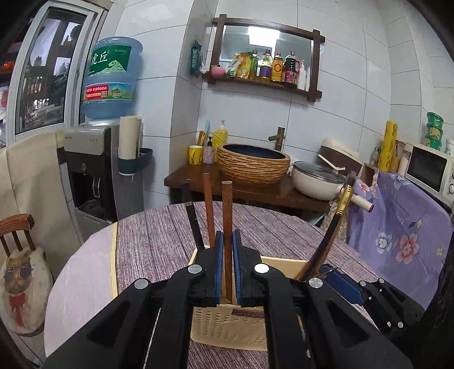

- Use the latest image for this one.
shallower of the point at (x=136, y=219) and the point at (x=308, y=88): The point at (x=136, y=219).
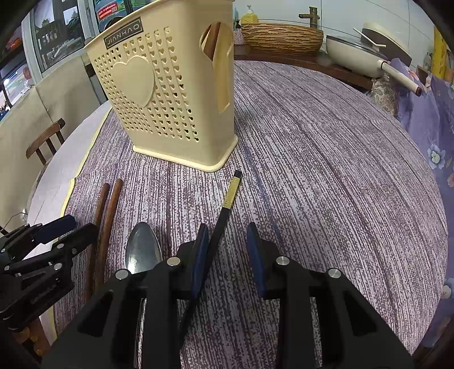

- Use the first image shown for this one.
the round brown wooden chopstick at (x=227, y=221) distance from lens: 4.6 inches.
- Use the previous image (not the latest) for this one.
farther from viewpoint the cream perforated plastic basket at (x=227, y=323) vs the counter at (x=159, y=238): The counter.
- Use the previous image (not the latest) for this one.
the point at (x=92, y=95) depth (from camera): 18.4 inches.
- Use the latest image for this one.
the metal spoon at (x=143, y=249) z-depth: 4.2 inches.
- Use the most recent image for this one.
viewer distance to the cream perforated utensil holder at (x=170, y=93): 4.5 inches.
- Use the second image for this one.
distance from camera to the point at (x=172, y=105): 4.9 inches.
